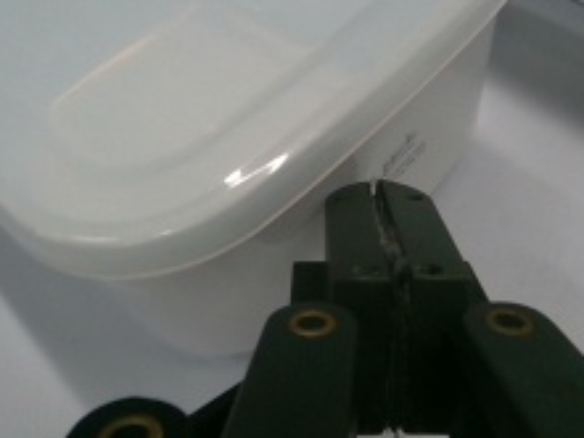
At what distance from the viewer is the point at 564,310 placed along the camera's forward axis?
130 mm

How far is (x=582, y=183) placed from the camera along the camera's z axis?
14.5cm

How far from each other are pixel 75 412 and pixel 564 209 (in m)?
0.128

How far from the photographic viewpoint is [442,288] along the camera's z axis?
75 mm

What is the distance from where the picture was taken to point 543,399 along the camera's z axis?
56 mm

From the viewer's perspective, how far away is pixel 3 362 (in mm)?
147

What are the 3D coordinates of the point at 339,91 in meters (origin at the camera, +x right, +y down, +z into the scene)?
(0.008, -0.021, 0.091)

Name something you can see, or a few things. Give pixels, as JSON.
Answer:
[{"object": "container", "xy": [188, 51]}]

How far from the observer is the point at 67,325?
0.149m

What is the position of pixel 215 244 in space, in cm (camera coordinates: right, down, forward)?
(-1.1, 0.4, 8.8)

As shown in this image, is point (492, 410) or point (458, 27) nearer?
point (492, 410)

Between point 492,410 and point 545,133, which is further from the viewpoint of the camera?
point 545,133

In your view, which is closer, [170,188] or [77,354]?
[170,188]

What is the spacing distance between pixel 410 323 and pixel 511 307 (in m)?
0.013

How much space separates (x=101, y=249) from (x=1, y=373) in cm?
8.1

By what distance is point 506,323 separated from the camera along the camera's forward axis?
0.071 metres

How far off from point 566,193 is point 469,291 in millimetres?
85

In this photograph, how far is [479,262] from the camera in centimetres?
13.9
